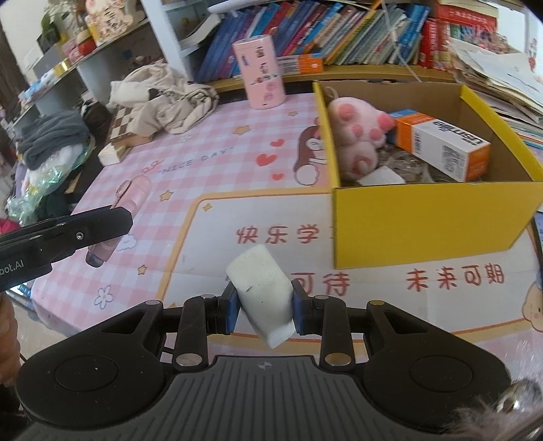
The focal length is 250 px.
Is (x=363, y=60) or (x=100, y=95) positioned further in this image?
(x=100, y=95)

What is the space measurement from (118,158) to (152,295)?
431 mm

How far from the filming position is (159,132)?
0.607 m

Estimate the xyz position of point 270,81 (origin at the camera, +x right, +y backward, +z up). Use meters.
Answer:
(0.018, -0.484, 0.312)

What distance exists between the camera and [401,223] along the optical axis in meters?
0.190

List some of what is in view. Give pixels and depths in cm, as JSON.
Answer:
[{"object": "pink plush paw", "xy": [357, 133], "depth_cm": 27.8}, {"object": "white block", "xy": [258, 278], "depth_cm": 12.5}, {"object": "orange-and-white carton", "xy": [445, 146], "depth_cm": 21.7}]

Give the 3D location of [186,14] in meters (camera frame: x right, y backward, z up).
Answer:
(-0.236, -0.557, 0.660)

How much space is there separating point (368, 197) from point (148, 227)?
33.3 centimetres

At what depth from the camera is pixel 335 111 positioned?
0.277 m

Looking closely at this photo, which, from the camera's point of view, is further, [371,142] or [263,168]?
[263,168]

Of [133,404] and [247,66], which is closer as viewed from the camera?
[133,404]

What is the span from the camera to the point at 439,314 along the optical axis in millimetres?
200

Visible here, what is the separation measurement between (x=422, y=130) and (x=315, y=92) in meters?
0.141

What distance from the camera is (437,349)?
0.052 metres

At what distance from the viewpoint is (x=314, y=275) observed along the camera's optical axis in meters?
0.266

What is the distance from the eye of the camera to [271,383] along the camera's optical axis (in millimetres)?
49

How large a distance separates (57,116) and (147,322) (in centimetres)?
79.9

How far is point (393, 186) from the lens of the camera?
0.524ft
